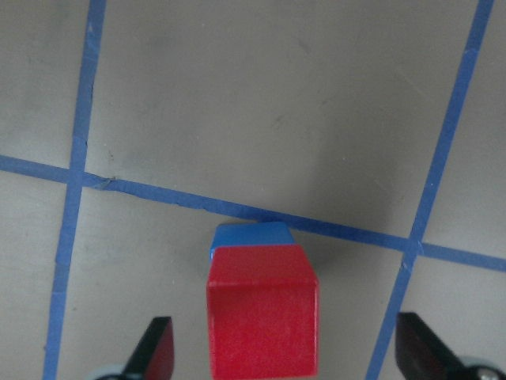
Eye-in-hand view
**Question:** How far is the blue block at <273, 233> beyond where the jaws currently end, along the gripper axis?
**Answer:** 70 millimeters

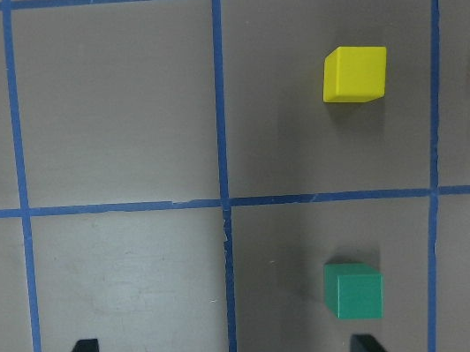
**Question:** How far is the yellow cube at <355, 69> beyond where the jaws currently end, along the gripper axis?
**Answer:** 279 millimeters

